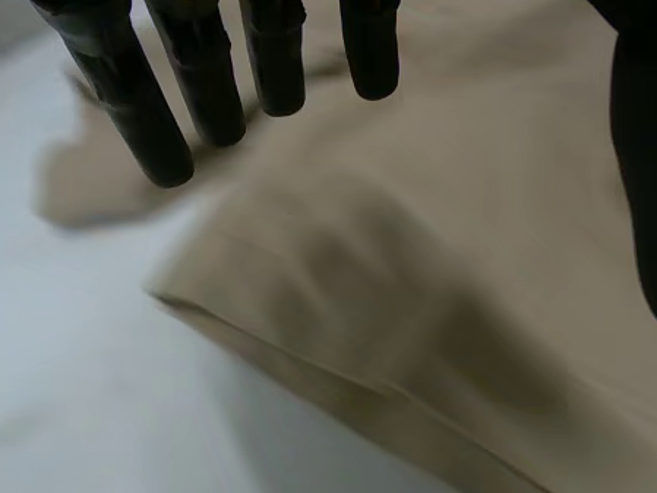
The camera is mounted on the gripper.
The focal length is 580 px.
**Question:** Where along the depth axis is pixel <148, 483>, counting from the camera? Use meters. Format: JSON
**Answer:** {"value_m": 0.293}

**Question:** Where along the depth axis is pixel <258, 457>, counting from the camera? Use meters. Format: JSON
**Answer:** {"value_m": 0.287}

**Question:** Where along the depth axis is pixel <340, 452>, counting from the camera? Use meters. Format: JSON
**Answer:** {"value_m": 0.280}

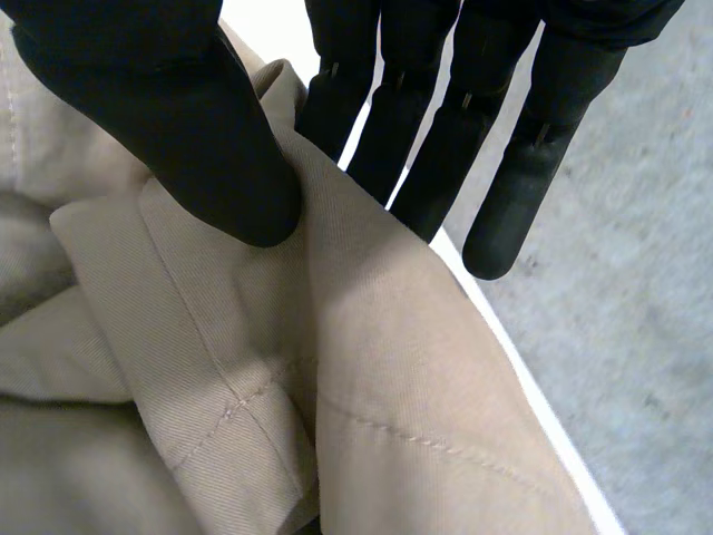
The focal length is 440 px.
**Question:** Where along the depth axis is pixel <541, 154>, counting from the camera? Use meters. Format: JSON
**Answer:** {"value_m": 0.121}

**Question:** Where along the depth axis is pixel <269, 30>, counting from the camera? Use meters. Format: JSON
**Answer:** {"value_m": 0.572}

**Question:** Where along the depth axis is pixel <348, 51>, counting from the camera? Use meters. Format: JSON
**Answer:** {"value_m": 0.134}

